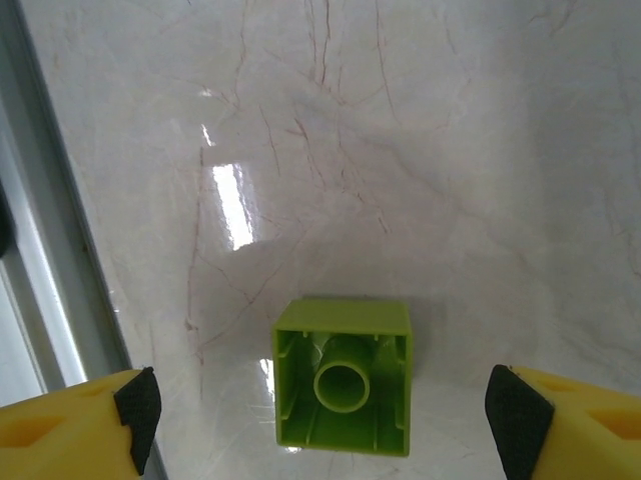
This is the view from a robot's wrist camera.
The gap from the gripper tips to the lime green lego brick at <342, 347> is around 11 millimetres.
